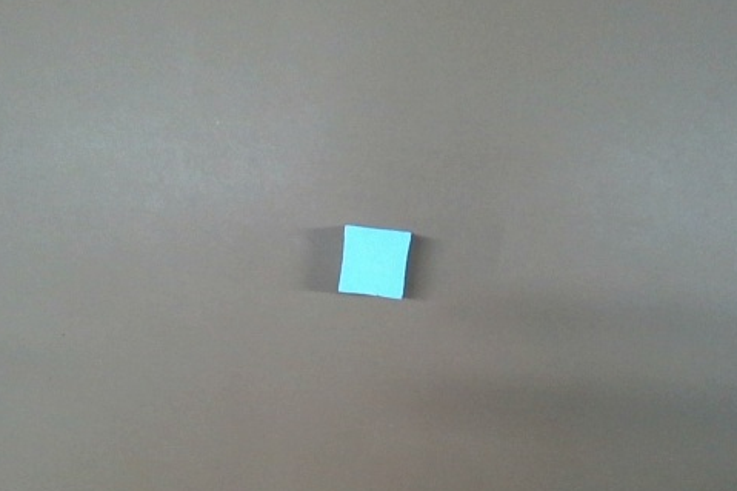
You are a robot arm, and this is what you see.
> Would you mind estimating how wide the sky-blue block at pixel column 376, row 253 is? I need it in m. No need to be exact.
0.06
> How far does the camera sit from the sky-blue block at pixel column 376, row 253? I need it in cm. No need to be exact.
54
